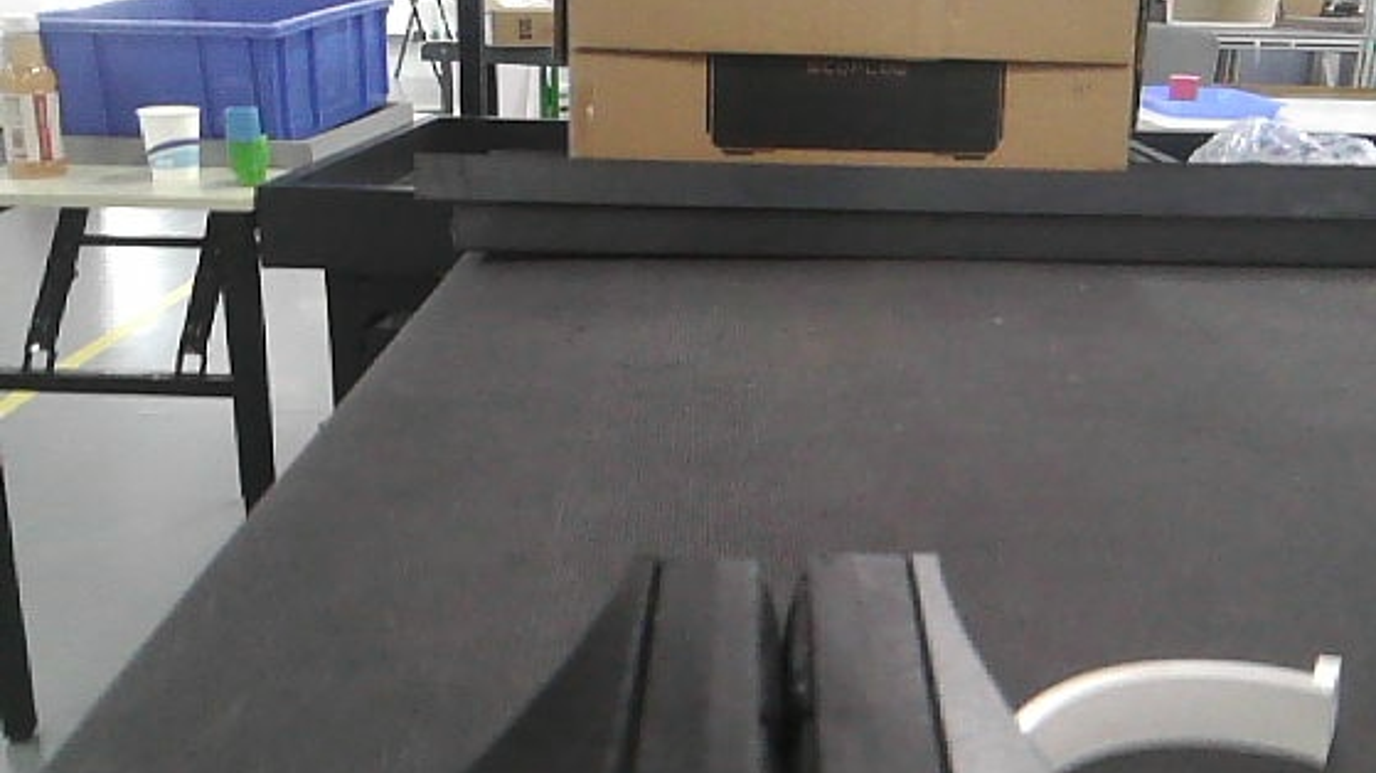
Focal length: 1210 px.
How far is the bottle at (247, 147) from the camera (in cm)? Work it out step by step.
Physical size ≈ 8.8 cm
Edges: (245, 106), (250, 182)
Size in pixels = sqrt((250 - 245)^2 + (182 - 106)^2) = 76 px
Depth = focal length * physical size / size in pixels = 1210 * 8.8 / 76 = 140.1 cm
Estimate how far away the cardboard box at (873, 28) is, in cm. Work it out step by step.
Physical size ≈ 45.2 cm
Edges: (566, 20), (1132, 35)
Size in pixels = sqrt((1132 - 566)^2 + (35 - 20)^2) = 566 px
Depth = focal length * physical size / size in pixels = 1210 * 45.2 / 566 = 96.6 cm
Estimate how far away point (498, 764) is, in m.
0.084
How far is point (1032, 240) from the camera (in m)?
0.991
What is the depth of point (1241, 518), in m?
0.555
